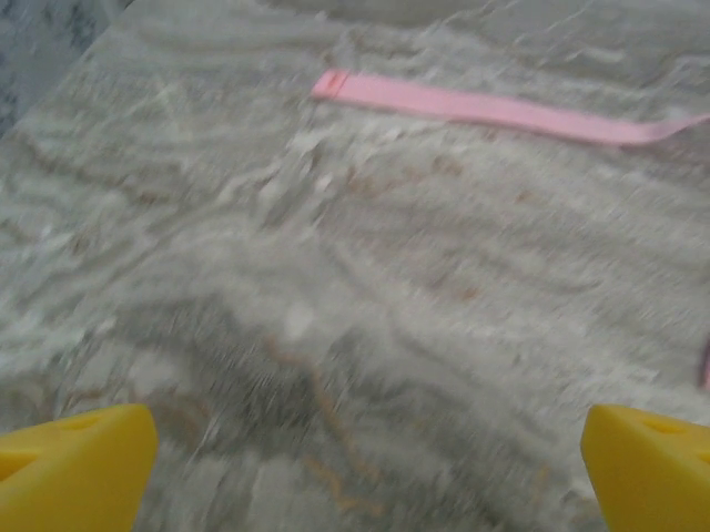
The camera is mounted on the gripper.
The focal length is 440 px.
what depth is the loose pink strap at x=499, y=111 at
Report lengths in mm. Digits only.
241

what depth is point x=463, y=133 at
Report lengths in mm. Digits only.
229

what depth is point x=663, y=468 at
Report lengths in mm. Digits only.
69

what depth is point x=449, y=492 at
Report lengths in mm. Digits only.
129

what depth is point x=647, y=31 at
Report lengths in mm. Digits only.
294

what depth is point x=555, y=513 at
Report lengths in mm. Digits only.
126

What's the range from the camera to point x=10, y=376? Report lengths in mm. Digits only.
151

